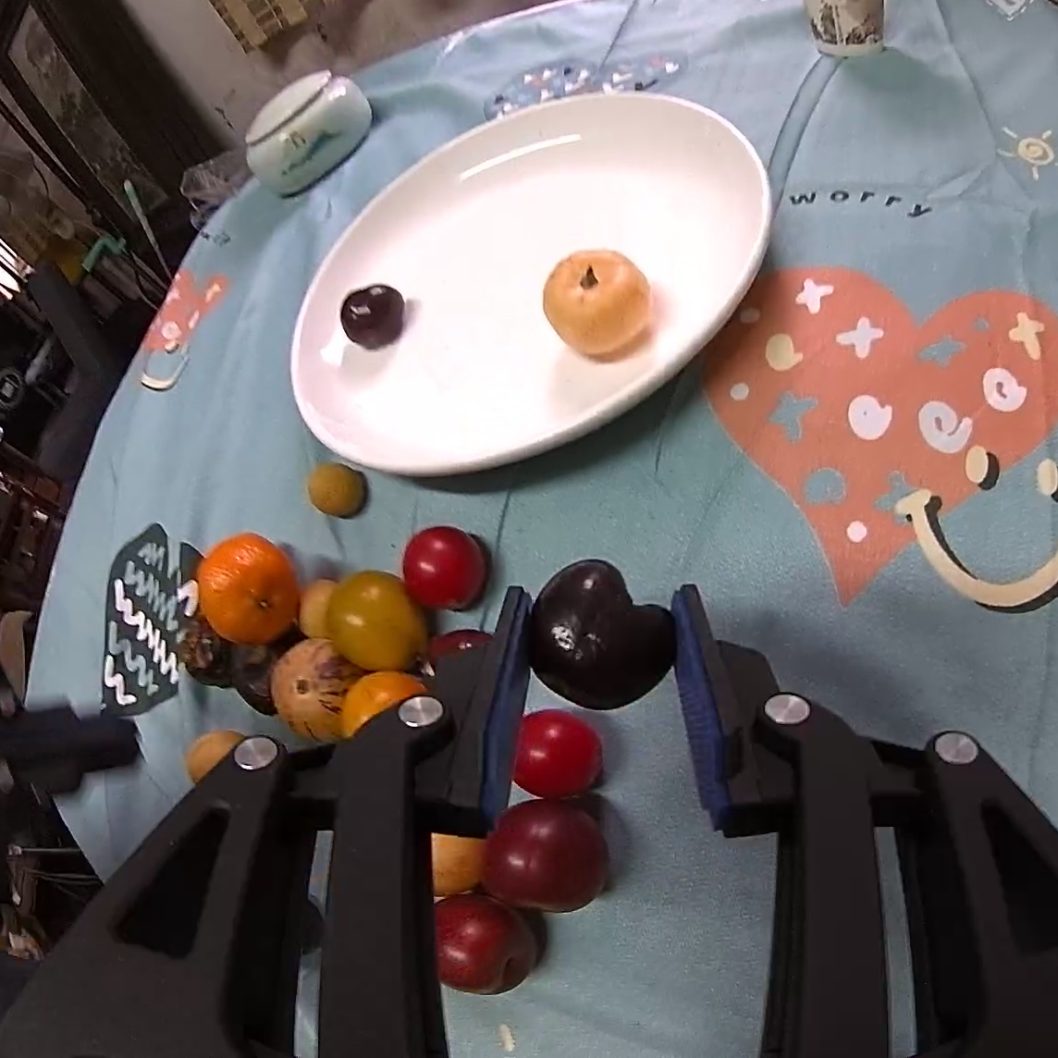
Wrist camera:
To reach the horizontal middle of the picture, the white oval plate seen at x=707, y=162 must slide left.
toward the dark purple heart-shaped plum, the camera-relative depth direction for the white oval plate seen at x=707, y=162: closer
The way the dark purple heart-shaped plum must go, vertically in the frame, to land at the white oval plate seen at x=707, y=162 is up.
